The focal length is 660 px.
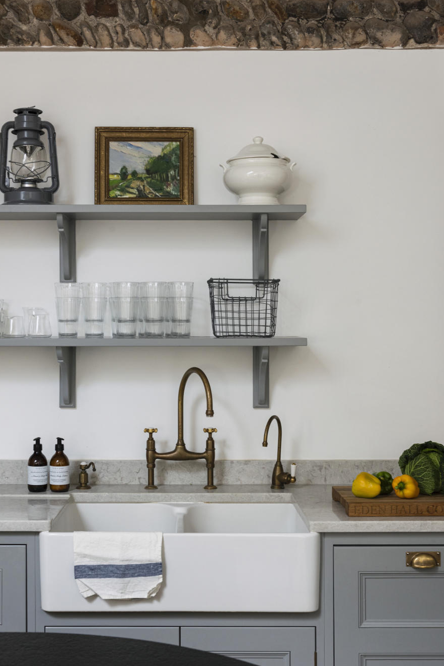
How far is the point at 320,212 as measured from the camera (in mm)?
2441

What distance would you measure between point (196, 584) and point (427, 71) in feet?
6.41

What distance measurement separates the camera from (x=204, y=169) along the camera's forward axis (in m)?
2.45

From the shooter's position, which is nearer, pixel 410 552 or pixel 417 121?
pixel 410 552

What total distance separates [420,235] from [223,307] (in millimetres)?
784

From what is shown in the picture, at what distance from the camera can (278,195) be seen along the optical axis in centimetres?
238

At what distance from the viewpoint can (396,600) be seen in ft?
6.12

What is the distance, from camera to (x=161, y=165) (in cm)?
241

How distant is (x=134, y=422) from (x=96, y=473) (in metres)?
0.23

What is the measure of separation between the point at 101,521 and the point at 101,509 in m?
0.04

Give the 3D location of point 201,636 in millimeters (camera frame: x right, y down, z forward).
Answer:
(-57, 846, 1834)

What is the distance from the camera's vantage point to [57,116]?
8.01 ft

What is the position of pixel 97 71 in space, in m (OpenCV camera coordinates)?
(-0.46, -0.96, 2.44)

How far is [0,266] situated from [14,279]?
0.07 m

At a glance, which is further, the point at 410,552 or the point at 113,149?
the point at 113,149

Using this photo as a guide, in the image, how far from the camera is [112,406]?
2428 millimetres

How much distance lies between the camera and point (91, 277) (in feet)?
7.99

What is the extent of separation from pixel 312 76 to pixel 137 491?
1.63m

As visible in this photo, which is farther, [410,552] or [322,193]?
[322,193]

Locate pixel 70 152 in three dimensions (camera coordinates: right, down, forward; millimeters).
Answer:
(-558, -663, 2445)

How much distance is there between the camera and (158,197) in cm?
240
